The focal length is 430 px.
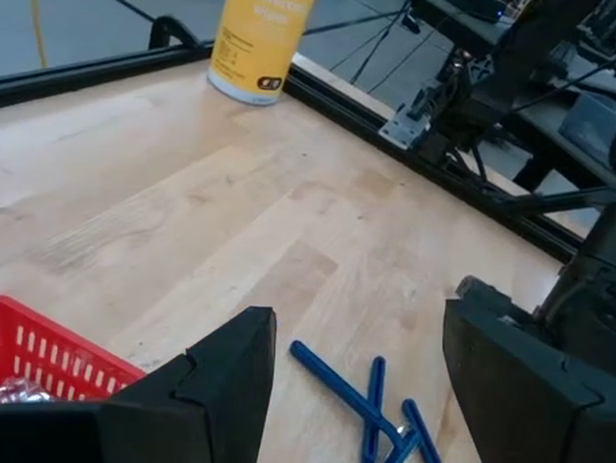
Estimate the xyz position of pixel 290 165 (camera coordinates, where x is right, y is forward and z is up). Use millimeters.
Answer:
(-21, 530, 80)

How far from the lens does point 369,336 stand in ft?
1.234

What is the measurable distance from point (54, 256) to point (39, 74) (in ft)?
0.778

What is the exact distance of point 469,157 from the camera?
72.1 cm

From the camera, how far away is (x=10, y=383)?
9.40 inches

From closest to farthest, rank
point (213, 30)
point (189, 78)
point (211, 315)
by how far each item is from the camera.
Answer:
point (211, 315)
point (189, 78)
point (213, 30)

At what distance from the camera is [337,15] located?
14.230 feet

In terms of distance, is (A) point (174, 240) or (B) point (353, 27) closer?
(A) point (174, 240)

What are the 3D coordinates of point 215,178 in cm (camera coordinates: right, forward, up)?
(-9.7, 45.8, 5.5)

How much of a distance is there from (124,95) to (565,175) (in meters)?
0.822

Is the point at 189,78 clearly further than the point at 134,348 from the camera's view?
Yes

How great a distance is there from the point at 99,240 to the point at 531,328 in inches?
13.83

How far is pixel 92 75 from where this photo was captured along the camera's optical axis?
0.496 m

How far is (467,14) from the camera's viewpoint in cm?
106.2

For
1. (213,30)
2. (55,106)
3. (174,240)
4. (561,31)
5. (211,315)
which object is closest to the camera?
(211,315)

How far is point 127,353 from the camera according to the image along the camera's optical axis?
28.7 cm

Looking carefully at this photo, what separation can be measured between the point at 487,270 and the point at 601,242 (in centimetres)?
20.6

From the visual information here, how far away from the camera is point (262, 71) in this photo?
1.892 feet

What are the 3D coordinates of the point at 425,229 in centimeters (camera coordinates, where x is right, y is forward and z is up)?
(14.7, 53.9, 0.2)

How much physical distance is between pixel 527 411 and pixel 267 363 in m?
0.051

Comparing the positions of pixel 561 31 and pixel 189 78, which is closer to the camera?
pixel 561 31

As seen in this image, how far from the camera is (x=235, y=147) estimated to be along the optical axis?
20.28 inches

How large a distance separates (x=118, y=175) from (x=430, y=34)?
0.975m
